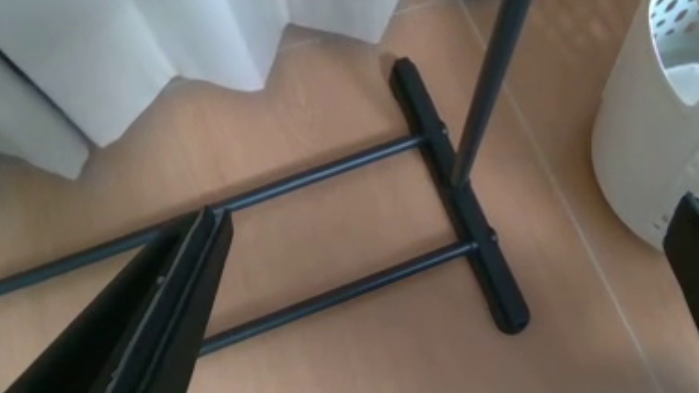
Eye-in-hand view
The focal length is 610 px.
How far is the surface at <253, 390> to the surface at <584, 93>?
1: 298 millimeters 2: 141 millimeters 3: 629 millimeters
3
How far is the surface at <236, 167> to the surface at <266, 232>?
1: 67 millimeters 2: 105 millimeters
2
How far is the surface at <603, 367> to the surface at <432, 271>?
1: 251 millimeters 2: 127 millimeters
1
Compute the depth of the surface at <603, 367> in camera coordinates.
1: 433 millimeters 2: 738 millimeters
2
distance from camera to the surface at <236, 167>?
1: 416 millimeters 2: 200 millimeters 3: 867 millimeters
3
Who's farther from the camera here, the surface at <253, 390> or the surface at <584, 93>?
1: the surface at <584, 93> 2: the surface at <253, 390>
1
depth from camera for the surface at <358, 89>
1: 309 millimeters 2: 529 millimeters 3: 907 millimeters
3
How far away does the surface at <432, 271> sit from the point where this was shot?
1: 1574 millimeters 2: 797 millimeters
2
